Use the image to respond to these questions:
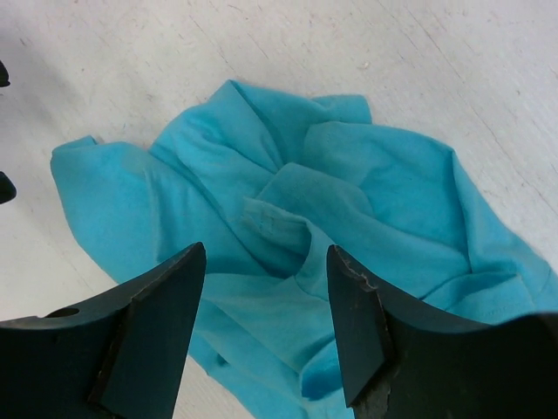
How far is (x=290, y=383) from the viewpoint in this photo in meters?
0.222

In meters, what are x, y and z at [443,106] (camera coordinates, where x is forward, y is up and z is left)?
(0.209, 0.067, -0.101)

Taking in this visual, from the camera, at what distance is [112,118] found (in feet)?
0.808

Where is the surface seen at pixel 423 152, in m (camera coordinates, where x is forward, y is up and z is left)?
(0.197, 0.036, -0.084)

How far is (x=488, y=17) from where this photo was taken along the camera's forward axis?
200mm

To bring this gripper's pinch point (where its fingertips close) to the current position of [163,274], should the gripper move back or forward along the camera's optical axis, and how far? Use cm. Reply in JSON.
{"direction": "back", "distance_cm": 4.3}

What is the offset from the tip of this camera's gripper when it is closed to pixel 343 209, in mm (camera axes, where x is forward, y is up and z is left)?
(38, 20, -42)

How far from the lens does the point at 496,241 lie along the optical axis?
0.638 feet

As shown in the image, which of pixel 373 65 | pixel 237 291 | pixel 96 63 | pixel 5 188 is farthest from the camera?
pixel 96 63

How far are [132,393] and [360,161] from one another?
15.9 cm

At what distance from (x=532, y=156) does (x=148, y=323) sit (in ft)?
0.748

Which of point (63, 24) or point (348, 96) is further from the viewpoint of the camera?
point (63, 24)

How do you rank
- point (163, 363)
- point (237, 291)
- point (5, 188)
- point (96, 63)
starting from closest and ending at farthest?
1. point (163, 363)
2. point (5, 188)
3. point (237, 291)
4. point (96, 63)

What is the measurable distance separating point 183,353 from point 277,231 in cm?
8.3

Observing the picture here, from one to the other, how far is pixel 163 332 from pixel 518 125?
0.224m

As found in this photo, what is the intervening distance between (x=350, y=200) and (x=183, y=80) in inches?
5.61

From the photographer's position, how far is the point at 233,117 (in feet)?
0.672

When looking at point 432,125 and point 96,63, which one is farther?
point 96,63

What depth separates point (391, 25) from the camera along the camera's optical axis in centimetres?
20.9

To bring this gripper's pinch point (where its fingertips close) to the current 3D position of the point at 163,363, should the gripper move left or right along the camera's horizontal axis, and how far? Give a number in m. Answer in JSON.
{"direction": "left", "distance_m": 0.028}

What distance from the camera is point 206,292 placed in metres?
0.197

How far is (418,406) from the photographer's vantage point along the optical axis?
2.47 inches

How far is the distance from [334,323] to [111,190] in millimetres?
162

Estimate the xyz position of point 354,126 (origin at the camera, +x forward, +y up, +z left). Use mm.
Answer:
(193, 50, -42)

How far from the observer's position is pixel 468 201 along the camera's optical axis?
7.63 inches

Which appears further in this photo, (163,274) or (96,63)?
(96,63)

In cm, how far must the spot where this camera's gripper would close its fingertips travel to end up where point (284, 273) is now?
5.8
